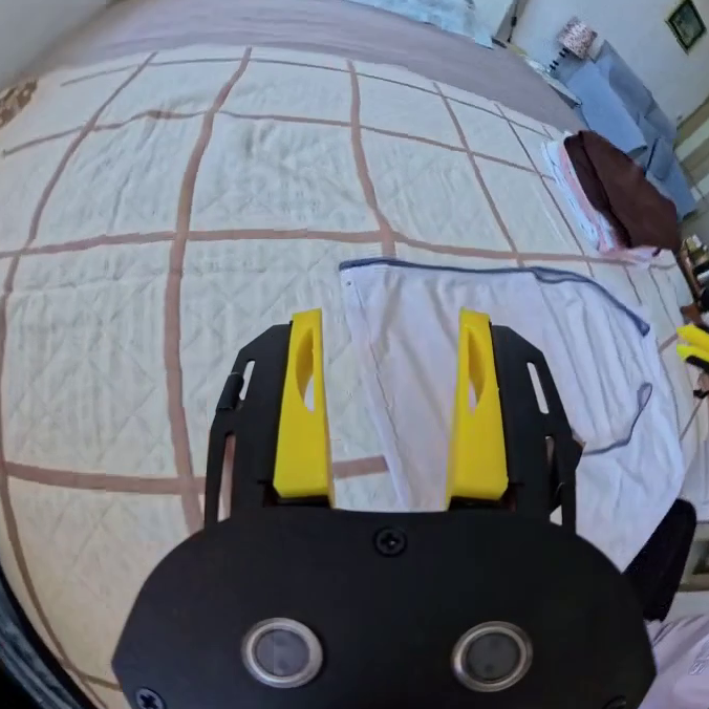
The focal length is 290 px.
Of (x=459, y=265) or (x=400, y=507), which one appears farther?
(x=459, y=265)

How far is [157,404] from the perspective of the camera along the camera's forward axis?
0.584 ft

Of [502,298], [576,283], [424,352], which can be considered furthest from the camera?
[576,283]

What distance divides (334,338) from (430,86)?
1.838 feet

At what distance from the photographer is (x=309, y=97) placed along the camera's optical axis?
0.302 m

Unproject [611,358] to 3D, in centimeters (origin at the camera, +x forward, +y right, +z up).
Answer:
(31.2, 35.5, -1.7)

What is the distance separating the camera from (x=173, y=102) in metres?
0.241

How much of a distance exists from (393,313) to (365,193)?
134 mm

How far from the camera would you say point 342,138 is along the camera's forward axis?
0.289 metres

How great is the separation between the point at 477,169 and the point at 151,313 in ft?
1.428

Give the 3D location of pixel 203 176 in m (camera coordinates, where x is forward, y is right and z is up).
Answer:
(0.229, -0.149, 0.164)

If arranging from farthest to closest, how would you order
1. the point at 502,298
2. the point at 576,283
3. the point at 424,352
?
1. the point at 576,283
2. the point at 502,298
3. the point at 424,352

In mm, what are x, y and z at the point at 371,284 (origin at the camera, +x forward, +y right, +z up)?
(241, 14, 58)

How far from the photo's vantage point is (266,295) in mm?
217

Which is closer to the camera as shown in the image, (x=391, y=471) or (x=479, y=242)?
(x=391, y=471)

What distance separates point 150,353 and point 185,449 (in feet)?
0.233

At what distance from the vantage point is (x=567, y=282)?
326 mm

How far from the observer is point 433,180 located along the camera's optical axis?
1.009ft

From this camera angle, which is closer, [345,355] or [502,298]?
[345,355]

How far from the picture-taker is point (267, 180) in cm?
24.5

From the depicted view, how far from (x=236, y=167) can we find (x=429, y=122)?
313mm

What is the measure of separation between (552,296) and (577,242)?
17.3 centimetres

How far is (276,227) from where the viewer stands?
23.4 cm
